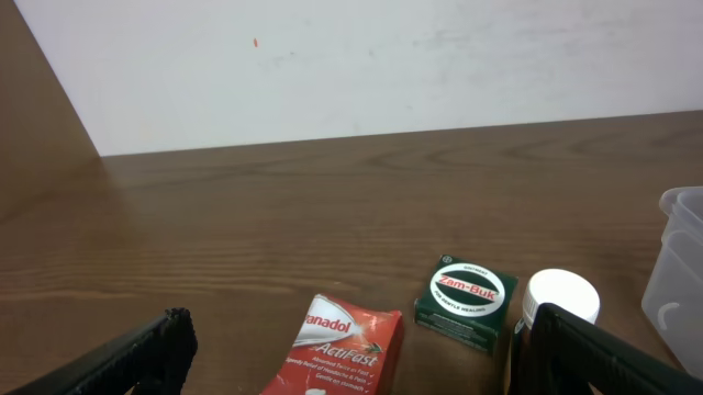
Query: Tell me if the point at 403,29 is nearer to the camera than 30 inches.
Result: yes
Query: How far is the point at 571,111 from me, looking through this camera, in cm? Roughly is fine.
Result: 57 centimeters
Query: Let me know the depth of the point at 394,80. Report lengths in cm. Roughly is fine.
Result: 57 centimeters
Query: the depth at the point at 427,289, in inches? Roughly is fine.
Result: 11 inches
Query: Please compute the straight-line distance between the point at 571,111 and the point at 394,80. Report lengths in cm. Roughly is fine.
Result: 29 centimeters
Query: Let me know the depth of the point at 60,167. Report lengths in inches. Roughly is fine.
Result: 24 inches
